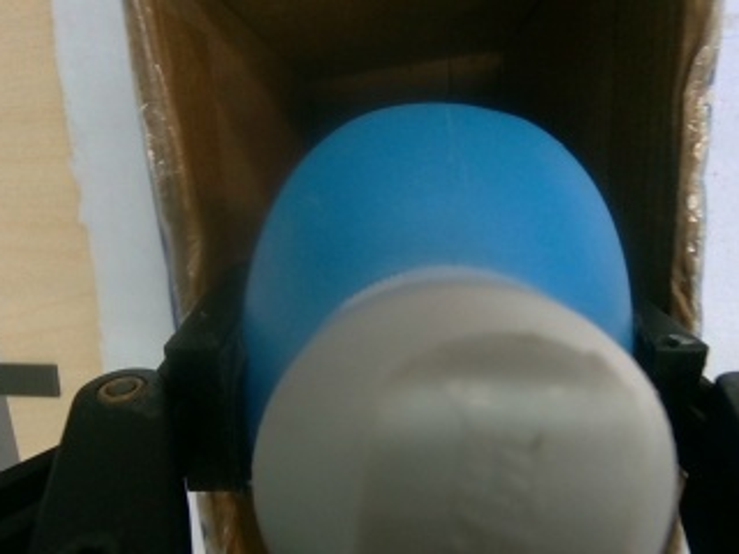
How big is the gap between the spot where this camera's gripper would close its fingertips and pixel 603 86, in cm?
7.0

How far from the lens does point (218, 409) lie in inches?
2.86

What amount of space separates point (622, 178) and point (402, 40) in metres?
0.117

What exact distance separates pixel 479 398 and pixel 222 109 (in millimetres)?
98

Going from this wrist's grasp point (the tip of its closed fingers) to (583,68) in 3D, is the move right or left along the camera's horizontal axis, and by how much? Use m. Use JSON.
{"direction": "right", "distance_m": 0.048}

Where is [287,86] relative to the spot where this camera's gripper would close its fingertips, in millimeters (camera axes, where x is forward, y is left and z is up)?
(76, 39, 80)

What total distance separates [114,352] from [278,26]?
0.222m

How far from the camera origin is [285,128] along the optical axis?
0.181 m

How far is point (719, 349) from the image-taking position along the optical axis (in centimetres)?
25.4

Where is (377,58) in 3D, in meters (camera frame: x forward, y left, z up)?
(0.218, -0.003, 0.095)

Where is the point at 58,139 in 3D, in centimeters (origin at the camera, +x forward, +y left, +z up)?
(28.0, 17.6, 7.8)

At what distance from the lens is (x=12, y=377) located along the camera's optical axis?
0.313m

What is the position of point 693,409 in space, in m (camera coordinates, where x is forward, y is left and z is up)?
(0.072, -0.047, -0.019)

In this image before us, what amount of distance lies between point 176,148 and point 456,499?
79mm

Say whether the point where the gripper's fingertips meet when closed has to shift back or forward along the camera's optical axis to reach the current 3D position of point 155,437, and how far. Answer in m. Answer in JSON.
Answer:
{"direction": "back", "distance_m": 0.052}

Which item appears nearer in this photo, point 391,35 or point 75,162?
point 391,35

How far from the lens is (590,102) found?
126mm

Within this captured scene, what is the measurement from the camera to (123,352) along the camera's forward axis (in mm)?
289

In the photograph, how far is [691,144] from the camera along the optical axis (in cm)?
8.6

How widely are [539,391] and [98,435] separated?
5.2cm

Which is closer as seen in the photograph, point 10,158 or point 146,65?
point 146,65

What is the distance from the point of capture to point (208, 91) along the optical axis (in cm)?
11.2

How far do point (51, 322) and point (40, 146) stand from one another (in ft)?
0.344

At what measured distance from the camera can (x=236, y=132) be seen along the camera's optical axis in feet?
0.420

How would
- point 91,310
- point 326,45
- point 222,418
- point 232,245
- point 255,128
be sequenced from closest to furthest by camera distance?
point 222,418
point 232,245
point 255,128
point 326,45
point 91,310

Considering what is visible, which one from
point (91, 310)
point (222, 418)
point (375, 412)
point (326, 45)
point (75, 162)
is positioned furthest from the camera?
point (91, 310)

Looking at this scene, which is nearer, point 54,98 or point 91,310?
point 54,98
